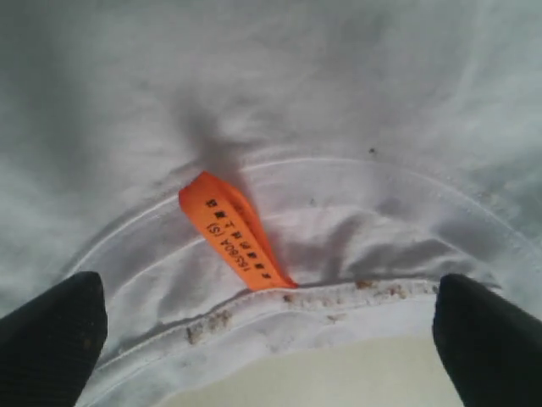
The distance from the fingertips to the orange neck tag @ [233, 230] is 22mm.
The displacement from the fingertips to the neck collar @ [338, 298] in the end-effector frame is 24mm right, 13mm down and 18mm forward.
